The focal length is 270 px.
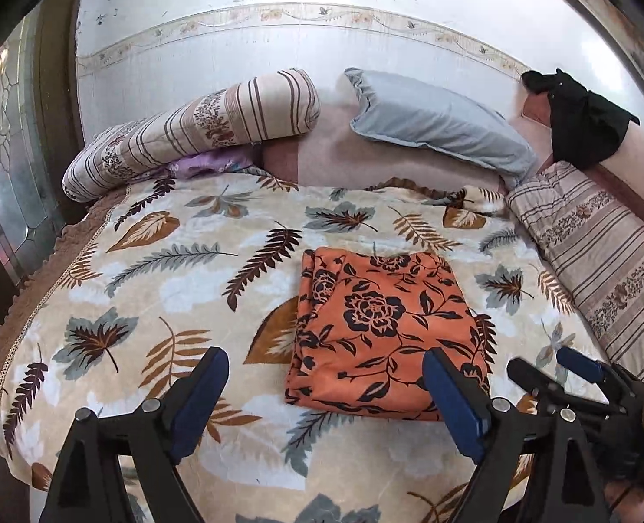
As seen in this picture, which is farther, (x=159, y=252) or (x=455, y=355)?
(x=159, y=252)

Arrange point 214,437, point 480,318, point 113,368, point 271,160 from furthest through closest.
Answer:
point 271,160 > point 480,318 > point 113,368 > point 214,437

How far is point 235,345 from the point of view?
320 millimetres

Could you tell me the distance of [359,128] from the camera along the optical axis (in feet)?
1.89

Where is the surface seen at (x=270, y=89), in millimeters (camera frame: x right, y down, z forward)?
(-107, -361, 463)

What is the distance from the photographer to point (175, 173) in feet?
1.93

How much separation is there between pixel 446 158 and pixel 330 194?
35.8cm

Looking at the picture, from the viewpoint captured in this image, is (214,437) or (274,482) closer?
(274,482)

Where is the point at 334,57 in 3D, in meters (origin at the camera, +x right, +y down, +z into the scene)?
(0.042, -0.707, 0.715)

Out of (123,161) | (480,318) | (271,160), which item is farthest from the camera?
(271,160)

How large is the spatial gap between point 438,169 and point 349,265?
0.48 m

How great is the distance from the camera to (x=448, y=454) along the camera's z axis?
0.714ft

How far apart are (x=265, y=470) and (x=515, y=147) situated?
914 mm

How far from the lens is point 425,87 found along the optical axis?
2.123ft

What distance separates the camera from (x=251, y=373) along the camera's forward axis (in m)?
0.29

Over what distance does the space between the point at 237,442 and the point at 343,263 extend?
0.28 m

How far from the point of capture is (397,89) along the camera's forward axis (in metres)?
0.57

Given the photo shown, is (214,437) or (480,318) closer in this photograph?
(214,437)

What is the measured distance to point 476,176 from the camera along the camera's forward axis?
67.9 centimetres

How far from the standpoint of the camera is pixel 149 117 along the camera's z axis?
0.56 meters

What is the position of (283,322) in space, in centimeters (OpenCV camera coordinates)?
(-5.4, 8.4, 36.0)

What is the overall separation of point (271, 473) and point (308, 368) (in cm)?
12.2

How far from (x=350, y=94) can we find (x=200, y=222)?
0.69m
